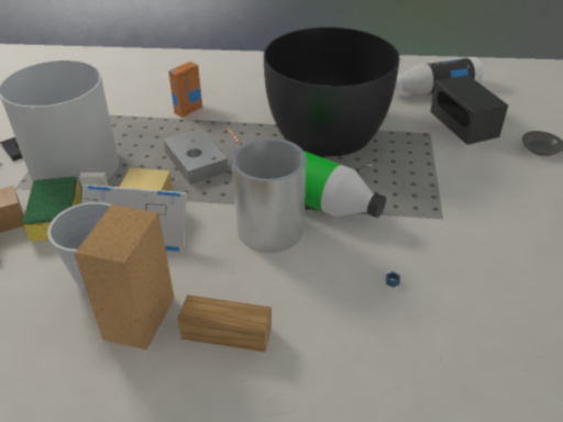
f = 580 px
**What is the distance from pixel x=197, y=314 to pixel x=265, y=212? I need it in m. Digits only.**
0.149

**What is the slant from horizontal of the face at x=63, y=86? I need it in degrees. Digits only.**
89

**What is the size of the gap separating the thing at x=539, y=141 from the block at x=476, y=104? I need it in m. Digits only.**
0.032

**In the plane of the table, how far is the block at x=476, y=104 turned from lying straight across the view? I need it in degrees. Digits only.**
69

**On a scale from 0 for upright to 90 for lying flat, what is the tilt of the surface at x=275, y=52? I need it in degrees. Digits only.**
1

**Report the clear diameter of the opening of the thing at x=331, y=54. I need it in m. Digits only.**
0.195

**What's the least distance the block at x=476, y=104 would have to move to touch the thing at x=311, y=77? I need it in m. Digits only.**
0.093

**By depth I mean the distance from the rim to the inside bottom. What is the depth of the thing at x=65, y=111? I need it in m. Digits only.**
0.139

